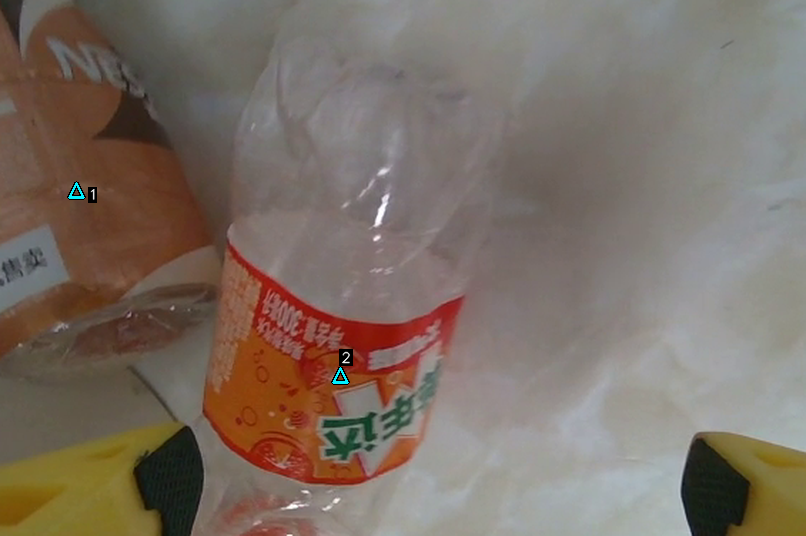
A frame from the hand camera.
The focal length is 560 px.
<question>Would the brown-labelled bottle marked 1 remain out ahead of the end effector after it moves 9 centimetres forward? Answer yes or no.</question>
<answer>No</answer>
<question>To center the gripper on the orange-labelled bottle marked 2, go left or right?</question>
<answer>Left</answer>
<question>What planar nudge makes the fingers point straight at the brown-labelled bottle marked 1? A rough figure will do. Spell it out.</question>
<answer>Left: eight centimetres, up: three centimetres</answer>
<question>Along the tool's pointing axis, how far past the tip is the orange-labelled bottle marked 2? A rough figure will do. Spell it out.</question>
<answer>Two centimetres</answer>
